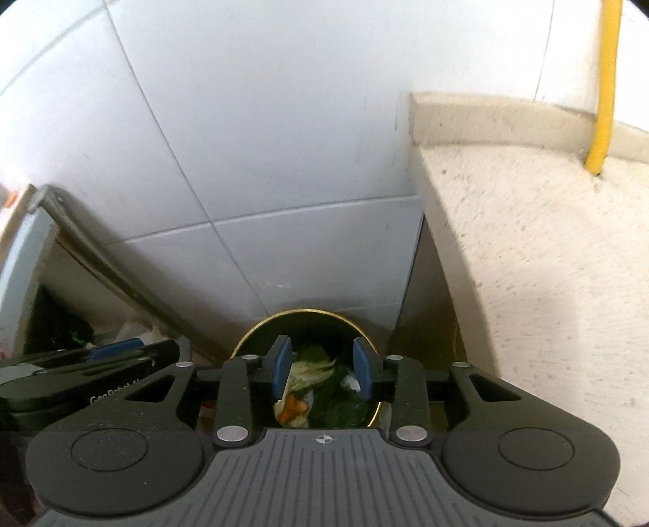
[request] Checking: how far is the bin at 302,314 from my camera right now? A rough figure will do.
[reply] About 18 inches from the camera.
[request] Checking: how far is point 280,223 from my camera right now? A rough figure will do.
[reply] About 12 inches from the camera.
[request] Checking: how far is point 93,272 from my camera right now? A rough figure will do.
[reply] About 12 inches from the camera.
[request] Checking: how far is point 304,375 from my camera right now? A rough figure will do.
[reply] About 20 inches from the camera.
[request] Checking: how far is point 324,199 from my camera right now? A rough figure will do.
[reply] About 11 inches from the camera.
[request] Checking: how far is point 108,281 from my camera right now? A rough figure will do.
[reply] About 13 inches from the camera.
